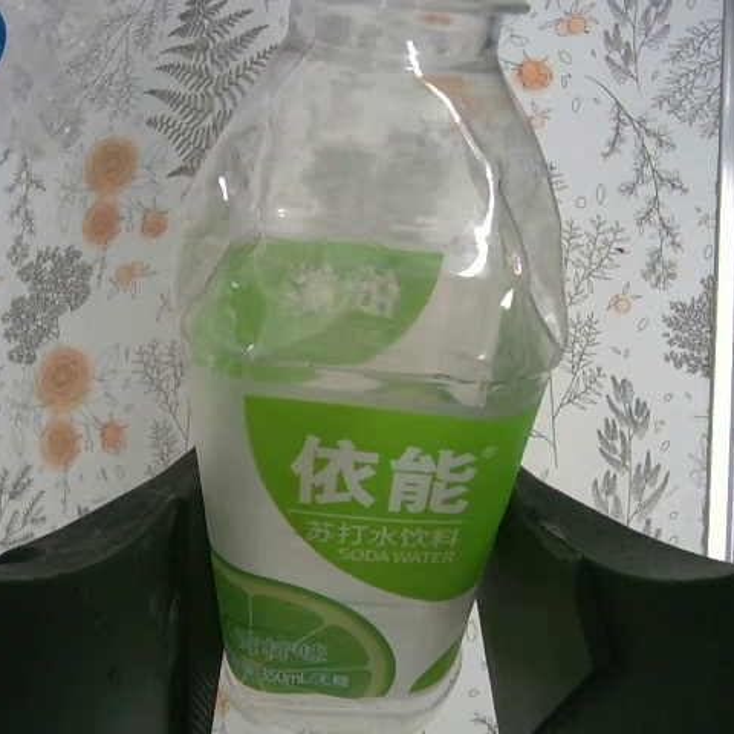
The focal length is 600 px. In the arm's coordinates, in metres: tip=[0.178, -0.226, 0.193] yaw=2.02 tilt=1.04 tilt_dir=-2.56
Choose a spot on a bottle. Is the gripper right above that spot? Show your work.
Bottle: at (370, 291)
Spot straight below the gripper: (350, 443)
Gap right in the image ~ 0.019 m
Gap up in the image ~ 0.021 m
Image right, in the arm's axes = (cos(yaw), sin(yaw)) = (cos(2.02), sin(2.02)) = (-0.434, 0.901)
Image up, in the arm's axes = (-sin(yaw), cos(yaw)) = (-0.901, -0.434)
Move = gap right * image right + gap up * image up = 0.019 * (-0.434, 0.901) + 0.021 * (-0.901, -0.434) = (-0.027, 0.008) m
Target = tip + move = (0.178, -0.226) + (-0.027, 0.008) = (0.151, -0.218) m
Distance to move = sqrt((-0.027)**2 + 0.008**2) = 0.028 m
Lined up (within 0.02 m)? 0.028 >= 0.02, so no
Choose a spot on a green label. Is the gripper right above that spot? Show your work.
Green label: at (398, 496)
Spot straight below the gripper: (350, 443)
Gap right in the image ~ 0.021 m
Gap up in the image ~ -0.009 m
Image right, in the arm's axes = (cos(yaw), sin(yaw)) = (cos(2.02), sin(2.02)) = (-0.434, 0.901)
Image up, in the arm's axes = (-sin(yaw), cos(yaw)) = (-0.901, -0.434)
Move = gap right * image right + gap up * image up = 0.021 * (-0.434, 0.901) + (-0.009) * (-0.901, -0.434) = (-0.001, 0.023) m
Target = tip + move = (0.178, -0.226) + (-0.001, 0.023) = (0.177, -0.203) m
Distance to move = sqrt((-0.001)**2 + 0.023**2) = 0.023 m
Lined up (within 0.02 m)? 0.023 >= 0.02, so no
